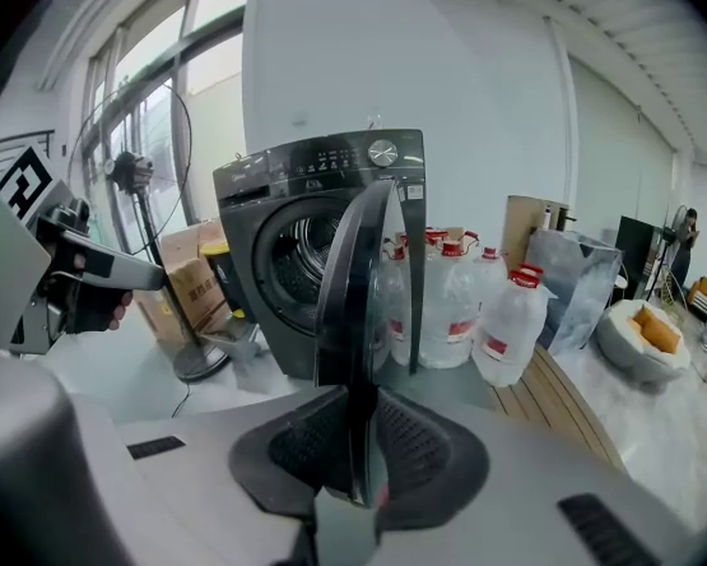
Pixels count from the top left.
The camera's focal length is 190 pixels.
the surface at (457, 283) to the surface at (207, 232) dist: 170.6 cm.
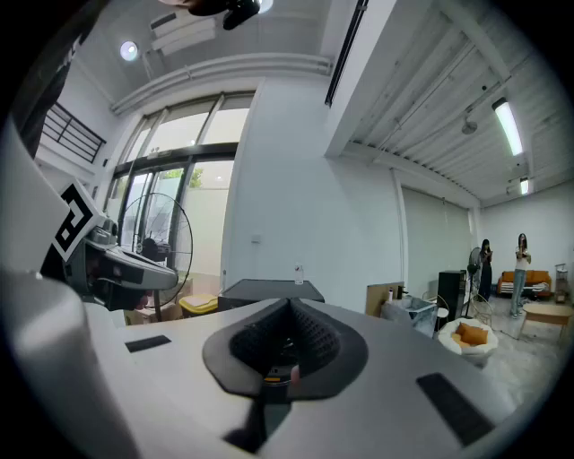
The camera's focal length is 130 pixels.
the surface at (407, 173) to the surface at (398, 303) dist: 215.3 cm.
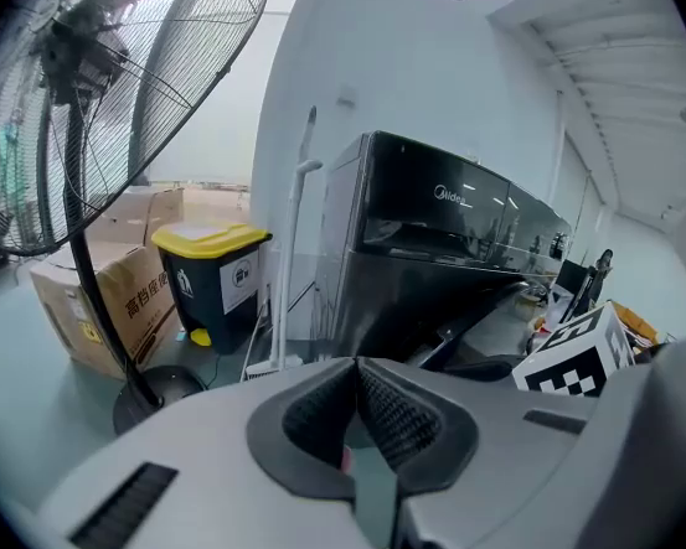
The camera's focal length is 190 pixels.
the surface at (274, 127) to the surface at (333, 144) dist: 28.6 cm.
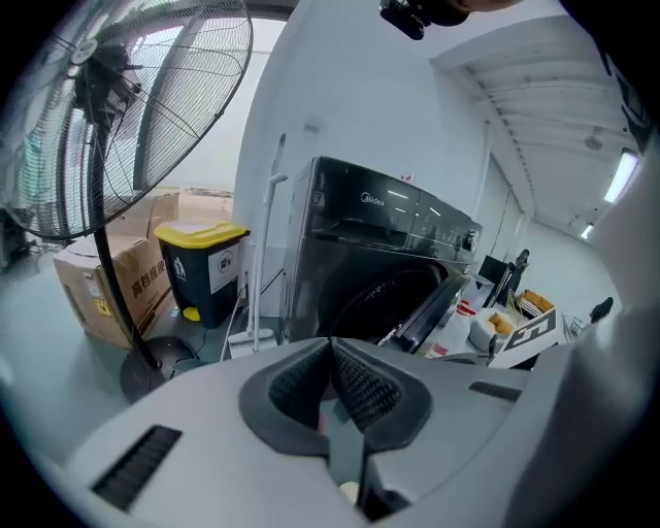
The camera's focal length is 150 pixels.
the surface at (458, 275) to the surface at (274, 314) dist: 104.2 cm.
